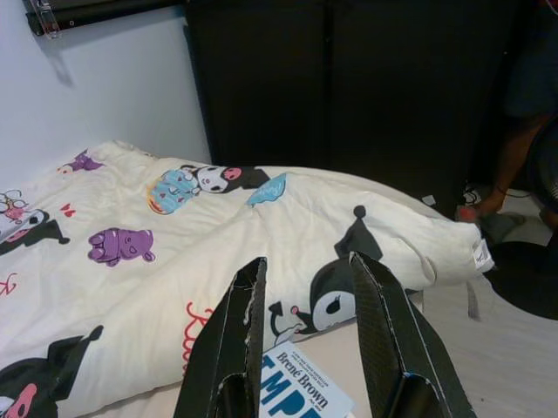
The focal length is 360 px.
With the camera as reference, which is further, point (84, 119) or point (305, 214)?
point (84, 119)

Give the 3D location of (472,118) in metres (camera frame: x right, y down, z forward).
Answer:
(0.554, -0.260, 1.033)

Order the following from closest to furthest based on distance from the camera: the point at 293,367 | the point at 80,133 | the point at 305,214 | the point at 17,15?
1. the point at 293,367
2. the point at 305,214
3. the point at 17,15
4. the point at 80,133

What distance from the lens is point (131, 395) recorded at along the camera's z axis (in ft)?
1.449

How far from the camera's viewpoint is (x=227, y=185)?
753 millimetres

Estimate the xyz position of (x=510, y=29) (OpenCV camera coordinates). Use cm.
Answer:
(56.7, -44.5, 88.4)

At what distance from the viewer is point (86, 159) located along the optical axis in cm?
86.1

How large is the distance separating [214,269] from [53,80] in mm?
665

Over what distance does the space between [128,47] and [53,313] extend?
0.769 metres

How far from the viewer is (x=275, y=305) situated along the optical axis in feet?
1.479

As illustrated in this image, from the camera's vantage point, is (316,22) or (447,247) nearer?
(447,247)

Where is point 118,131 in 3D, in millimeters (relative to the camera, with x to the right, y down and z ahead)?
(-460, -215, 1002)

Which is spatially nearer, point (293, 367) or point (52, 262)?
point (293, 367)

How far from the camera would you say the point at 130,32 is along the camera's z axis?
3.211 ft

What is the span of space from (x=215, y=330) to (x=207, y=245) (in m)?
0.447

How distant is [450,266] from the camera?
50.5 cm

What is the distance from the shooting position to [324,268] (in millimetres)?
471

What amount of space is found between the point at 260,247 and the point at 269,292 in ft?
0.242

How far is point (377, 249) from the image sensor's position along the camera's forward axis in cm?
48.9

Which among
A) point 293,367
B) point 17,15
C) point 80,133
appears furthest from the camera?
point 80,133

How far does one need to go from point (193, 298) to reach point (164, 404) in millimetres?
135

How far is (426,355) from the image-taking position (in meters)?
0.071

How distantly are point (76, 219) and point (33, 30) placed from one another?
42.3 cm
